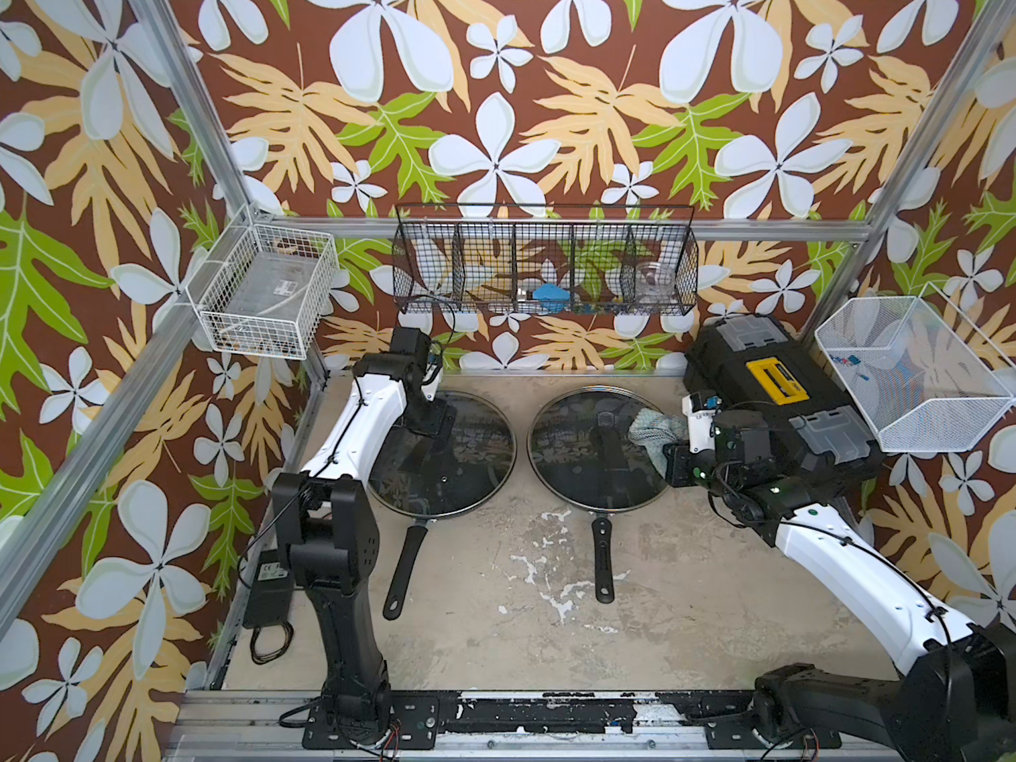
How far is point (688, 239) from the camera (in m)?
0.936
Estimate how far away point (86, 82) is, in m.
0.605
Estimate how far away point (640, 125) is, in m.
0.821
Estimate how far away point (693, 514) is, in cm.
98.6
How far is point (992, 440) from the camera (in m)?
0.705
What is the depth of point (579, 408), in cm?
119.8
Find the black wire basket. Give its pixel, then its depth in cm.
(515, 258), 99.7 cm
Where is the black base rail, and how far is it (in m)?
(389, 723), 0.696 m
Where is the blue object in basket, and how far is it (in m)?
(553, 296), 0.962 m
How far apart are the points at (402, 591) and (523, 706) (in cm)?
26.3
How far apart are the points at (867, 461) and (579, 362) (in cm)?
64.5
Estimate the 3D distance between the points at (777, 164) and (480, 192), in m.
0.536
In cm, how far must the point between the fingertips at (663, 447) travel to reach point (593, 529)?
19.4
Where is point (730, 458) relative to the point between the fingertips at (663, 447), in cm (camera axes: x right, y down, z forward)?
3.3, 0.5, -20.2
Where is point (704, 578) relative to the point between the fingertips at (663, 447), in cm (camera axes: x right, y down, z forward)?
9.5, 24.8, 6.8
